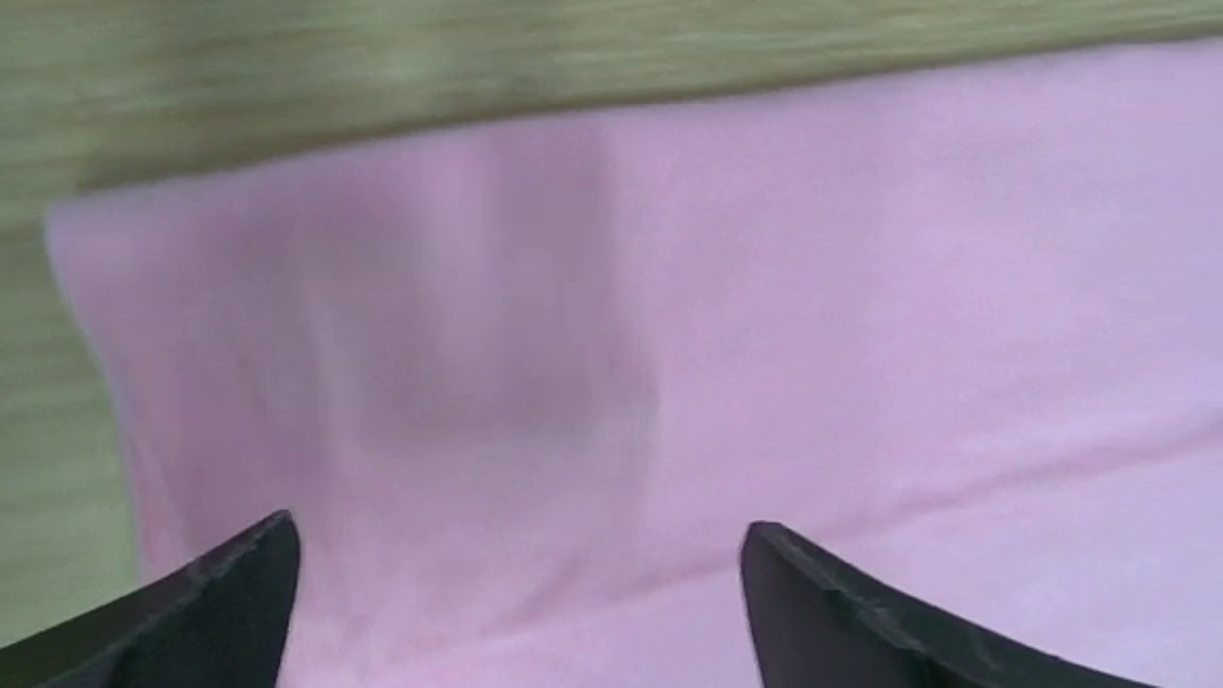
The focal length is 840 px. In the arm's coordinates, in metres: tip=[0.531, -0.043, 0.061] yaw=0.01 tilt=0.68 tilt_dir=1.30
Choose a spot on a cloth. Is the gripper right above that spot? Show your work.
Cloth: pixel (899, 319)
Where the gripper would land: (490, 475)
Offset right in the image ~ 0.099 m
Offset up in the image ~ 0.033 m
Image right, in the arm's axes = (cos(yaw), sin(yaw)) = (cos(0.01), sin(0.01)) = (1.000, 0.010)
Image up, in the arm's axes = (-sin(yaw), cos(yaw)) = (-0.010, 1.000)
Move = offset right * image right + offset up * image up = 0.099 * (1.000, 0.010) + 0.033 * (-0.010, 1.000) = (0.099, 0.034) m
Target = tip + move = (0.531, -0.043) + (0.099, 0.034) = (0.630, -0.009) m
Length of the move = sqrt(0.099**2 + 0.034**2) = 0.105 m
Lined up (within 0.02 m)? 0.105 >= 0.02, so no
